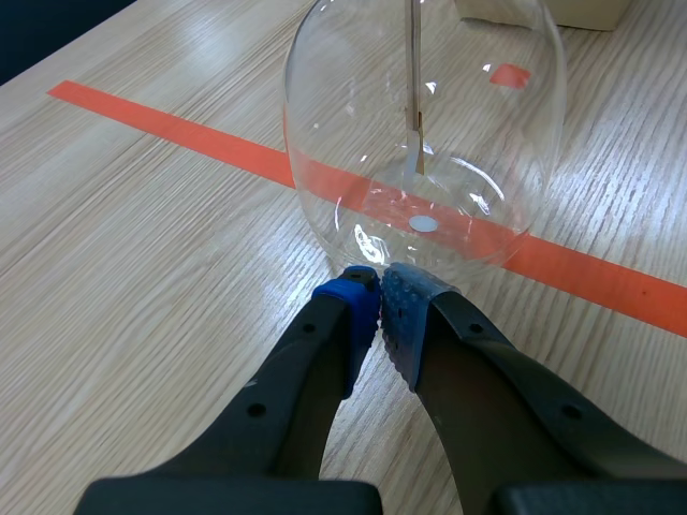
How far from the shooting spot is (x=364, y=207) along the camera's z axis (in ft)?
0.646

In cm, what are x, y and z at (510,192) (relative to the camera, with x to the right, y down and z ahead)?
(7.3, -3.3, 18.7)

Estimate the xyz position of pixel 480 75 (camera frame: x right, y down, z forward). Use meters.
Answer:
(0.077, -0.110, 0.242)

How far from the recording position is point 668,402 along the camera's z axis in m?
0.128

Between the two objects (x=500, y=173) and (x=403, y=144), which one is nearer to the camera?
(x=500, y=173)

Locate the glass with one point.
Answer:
[323, 119]

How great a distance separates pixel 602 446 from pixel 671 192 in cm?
16.0

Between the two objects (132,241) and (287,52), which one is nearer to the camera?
(132,241)

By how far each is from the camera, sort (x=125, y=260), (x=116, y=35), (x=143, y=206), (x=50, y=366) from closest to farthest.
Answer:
(x=50, y=366) < (x=125, y=260) < (x=143, y=206) < (x=116, y=35)

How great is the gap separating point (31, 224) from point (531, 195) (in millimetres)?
265

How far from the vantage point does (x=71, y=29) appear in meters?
0.411

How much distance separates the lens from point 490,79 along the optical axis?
0.238m

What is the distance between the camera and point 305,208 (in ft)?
0.668

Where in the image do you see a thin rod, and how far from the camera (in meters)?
[415,75], 0.133 meters

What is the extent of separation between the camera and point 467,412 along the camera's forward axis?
87 mm

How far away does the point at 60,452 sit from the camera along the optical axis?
0.507 feet

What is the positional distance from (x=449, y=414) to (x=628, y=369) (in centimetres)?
7.9

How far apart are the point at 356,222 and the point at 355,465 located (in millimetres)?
102

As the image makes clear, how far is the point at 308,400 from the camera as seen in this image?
7.5 centimetres
